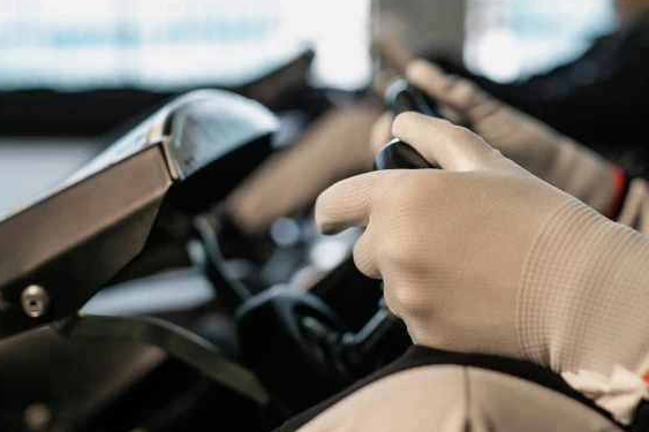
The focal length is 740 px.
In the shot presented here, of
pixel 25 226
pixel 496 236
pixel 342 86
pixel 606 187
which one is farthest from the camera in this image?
pixel 342 86

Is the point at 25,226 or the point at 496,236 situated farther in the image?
the point at 25,226

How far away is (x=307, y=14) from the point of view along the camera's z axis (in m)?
3.06

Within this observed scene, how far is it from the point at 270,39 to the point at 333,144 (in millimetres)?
1880

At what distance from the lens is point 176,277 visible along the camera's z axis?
973mm

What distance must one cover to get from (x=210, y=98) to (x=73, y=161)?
2.33 meters

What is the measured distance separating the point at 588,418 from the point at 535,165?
384mm

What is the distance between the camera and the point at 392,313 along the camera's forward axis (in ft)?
1.38

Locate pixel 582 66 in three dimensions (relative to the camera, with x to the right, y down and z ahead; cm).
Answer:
(70, -41, 199)

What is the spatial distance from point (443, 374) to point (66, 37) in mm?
3307

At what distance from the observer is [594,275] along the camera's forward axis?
341 mm

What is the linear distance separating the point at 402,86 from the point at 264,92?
0.54 meters

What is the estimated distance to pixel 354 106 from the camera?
1.54 m

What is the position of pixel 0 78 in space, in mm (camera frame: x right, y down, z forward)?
(-1483, -629, 3434)

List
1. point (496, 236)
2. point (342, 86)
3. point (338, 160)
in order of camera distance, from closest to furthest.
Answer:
point (496, 236), point (338, 160), point (342, 86)

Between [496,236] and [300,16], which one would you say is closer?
[496,236]

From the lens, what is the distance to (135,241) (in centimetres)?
43

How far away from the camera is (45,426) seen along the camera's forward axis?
0.67m

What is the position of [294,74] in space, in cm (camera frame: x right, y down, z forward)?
(-4, -21, 111)

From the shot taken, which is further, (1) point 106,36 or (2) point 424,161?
(1) point 106,36

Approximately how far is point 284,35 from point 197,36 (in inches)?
15.9

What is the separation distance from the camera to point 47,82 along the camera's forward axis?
3.41 metres

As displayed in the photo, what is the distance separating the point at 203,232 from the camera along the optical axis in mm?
706
